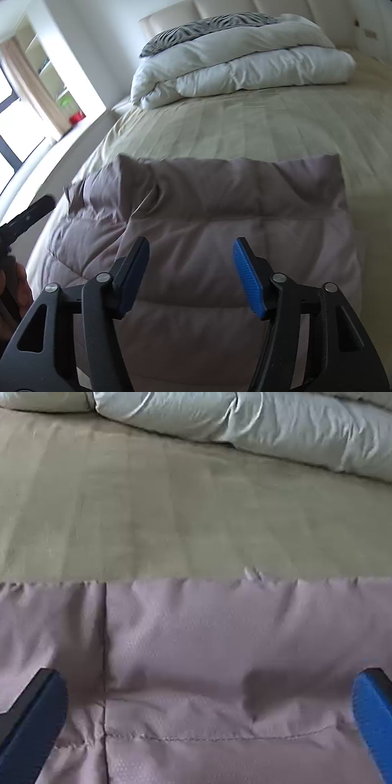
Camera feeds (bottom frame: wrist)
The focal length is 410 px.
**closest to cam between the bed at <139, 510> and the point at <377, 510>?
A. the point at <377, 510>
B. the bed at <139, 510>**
B.

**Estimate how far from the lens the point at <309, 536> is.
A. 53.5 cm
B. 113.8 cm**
A.

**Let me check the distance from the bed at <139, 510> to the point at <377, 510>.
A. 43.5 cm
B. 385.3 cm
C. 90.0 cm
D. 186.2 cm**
A.

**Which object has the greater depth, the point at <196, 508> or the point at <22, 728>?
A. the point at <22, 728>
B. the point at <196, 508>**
B.

